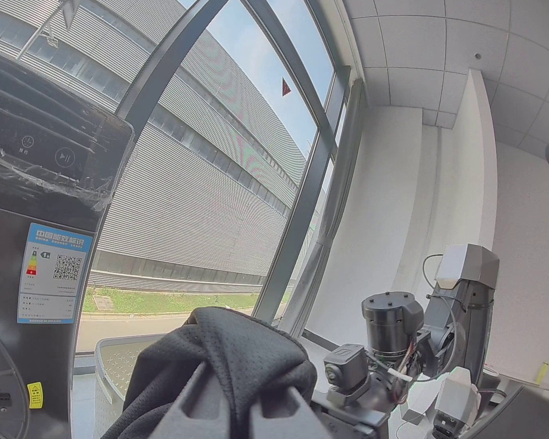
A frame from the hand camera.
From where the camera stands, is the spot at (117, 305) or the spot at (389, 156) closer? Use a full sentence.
Weighing the spot at (117, 305) against the spot at (389, 156) for camera distance, the nearer is the spot at (117, 305).
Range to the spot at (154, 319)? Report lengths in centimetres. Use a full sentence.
The spot at (154, 319) has a depth from the camera of 78 cm.
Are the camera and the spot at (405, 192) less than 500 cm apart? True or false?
true
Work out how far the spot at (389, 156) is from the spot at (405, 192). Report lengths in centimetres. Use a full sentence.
The direct distance between the spot at (389, 156) and the spot at (405, 192) works out to 40 cm.
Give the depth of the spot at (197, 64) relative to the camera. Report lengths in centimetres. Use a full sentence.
The camera is separated from the spot at (197, 64) by 66 cm.
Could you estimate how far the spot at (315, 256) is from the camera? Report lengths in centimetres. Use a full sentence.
The distance between the camera and the spot at (315, 256) comes out to 190 cm.
